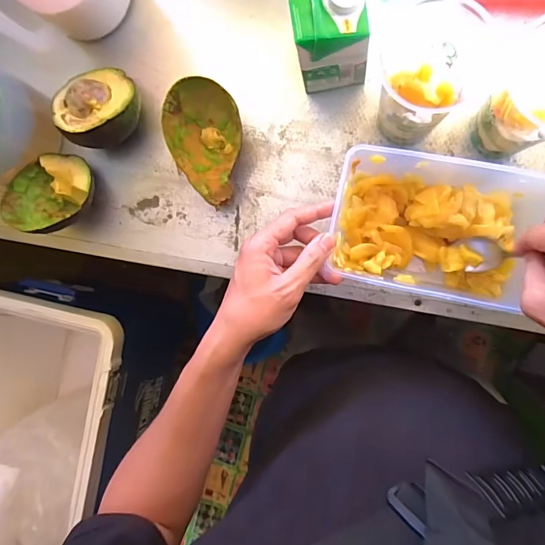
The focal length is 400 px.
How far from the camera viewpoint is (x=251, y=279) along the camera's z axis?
344mm

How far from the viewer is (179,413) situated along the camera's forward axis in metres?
0.368

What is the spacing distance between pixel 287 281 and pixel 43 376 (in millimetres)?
785

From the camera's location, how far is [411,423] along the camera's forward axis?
1.130ft

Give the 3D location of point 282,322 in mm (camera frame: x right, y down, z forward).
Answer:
(10, 44, 351)

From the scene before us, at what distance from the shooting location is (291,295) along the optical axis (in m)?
0.339

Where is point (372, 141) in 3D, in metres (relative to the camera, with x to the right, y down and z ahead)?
(0.119, -0.154, 0.456)

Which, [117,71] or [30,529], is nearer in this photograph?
[117,71]

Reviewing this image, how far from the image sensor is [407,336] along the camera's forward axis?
1.245 meters

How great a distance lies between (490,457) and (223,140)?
433 millimetres

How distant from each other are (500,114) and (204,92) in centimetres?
31.3

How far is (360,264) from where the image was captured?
1.457ft

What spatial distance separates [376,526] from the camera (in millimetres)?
241

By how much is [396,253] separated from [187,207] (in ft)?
0.858

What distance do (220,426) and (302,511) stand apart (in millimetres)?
169

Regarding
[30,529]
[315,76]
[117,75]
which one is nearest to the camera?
[315,76]

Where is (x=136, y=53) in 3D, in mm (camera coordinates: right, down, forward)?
(-171, -278, 506)

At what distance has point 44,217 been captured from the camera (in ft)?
1.674

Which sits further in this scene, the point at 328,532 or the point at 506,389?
the point at 506,389

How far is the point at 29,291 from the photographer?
673mm

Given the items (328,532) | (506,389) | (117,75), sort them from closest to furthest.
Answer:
(328,532) < (117,75) < (506,389)

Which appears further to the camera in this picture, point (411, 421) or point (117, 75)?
point (117, 75)

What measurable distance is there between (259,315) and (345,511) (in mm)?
157
